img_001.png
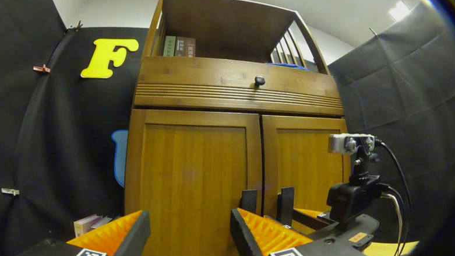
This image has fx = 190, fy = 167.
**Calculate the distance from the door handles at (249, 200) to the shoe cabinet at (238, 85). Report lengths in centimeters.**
29.0

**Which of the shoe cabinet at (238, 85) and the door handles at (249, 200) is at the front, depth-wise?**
door handles

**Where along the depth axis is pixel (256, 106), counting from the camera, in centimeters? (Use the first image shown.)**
42.8

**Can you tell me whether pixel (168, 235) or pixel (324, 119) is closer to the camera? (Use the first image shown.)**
pixel (168, 235)

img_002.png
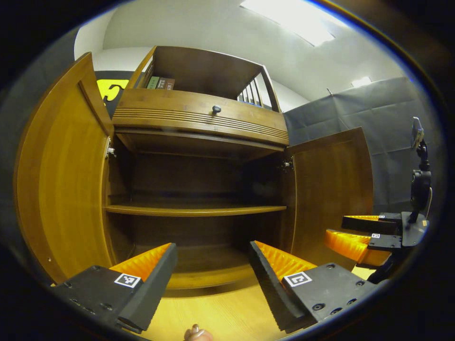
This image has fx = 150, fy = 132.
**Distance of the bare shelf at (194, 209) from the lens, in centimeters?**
37.3

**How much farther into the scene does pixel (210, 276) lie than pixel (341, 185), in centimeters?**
8.7

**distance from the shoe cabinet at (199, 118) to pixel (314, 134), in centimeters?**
114.0

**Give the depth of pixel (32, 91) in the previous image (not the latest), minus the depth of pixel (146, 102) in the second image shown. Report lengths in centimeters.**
17.8

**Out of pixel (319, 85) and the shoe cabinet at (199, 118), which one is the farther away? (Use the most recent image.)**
pixel (319, 85)

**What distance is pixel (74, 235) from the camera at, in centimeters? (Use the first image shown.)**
51.5

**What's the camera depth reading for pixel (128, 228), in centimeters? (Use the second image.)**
49.4

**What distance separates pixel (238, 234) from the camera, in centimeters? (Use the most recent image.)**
78.2

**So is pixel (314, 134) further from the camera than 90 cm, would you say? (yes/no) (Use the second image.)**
Yes.

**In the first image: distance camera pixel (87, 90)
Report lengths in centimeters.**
70.9

